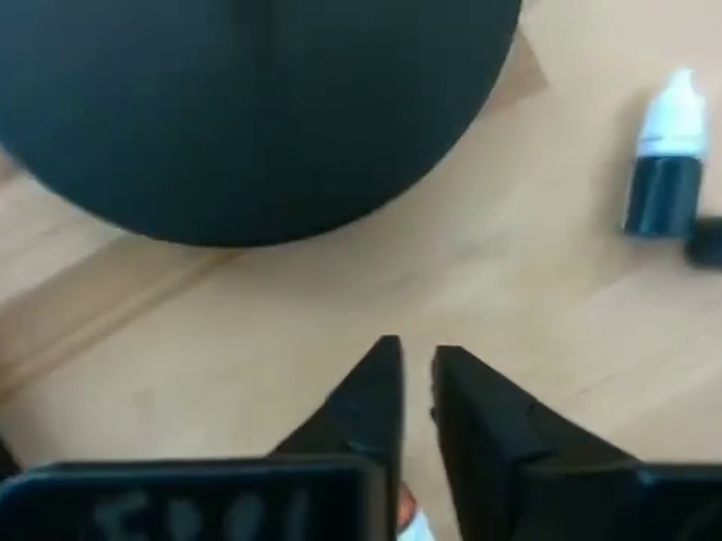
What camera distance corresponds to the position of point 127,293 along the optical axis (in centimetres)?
15.3

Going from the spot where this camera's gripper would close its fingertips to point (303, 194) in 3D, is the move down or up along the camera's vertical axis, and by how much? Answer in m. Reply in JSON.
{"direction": "up", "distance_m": 0.039}

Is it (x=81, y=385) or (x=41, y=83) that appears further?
(x=81, y=385)

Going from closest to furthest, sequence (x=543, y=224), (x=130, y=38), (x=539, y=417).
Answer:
(x=539, y=417), (x=130, y=38), (x=543, y=224)

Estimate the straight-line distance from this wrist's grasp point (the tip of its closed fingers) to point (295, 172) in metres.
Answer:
0.056

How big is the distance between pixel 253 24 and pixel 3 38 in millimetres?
58

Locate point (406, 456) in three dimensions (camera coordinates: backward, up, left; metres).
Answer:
(-0.161, -0.062, -0.015)

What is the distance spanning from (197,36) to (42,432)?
131 mm

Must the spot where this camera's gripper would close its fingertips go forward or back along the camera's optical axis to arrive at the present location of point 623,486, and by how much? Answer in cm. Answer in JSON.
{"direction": "back", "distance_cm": 6.9}

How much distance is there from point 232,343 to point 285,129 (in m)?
0.071

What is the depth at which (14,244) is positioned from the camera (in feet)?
0.495

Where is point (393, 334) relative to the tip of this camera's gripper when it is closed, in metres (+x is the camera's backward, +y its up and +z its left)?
(-0.046, 0.000, 0.003)

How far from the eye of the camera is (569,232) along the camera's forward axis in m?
0.152

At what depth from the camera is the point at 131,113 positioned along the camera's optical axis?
12.0 centimetres

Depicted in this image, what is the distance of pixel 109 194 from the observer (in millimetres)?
122

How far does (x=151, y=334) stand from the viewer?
0.509 ft

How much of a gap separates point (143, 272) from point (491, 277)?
109mm

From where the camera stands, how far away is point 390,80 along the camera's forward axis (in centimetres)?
12.1

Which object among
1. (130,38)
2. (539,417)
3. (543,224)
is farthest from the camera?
(543,224)

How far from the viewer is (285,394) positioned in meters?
0.158

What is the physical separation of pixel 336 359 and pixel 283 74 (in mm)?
86

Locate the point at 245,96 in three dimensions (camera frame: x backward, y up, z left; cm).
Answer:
(-12.0, 4.3, 2.8)

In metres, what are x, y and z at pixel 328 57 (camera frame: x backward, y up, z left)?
(-0.120, 0.052, 0.008)

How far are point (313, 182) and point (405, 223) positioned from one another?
39 millimetres

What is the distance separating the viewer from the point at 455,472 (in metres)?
0.088

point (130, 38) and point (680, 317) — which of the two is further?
point (680, 317)

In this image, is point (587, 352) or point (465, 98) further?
point (587, 352)
